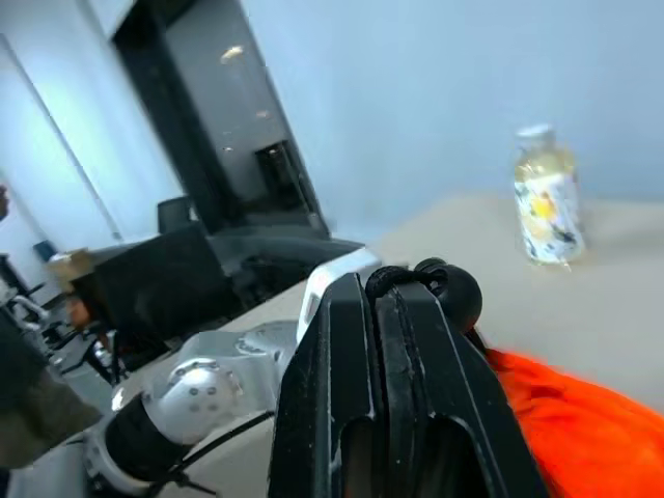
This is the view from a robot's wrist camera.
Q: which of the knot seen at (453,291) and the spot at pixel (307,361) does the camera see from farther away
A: the knot seen at (453,291)
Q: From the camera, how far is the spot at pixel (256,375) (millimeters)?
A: roughly 271 millimeters
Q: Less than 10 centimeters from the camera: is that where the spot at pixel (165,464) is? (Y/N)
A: N
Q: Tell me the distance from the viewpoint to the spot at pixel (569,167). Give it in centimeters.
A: roughly 44.6 centimeters
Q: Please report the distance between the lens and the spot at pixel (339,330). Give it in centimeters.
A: roughly 6.8 centimeters
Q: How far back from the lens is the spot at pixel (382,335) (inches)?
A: roughly 2.7 inches
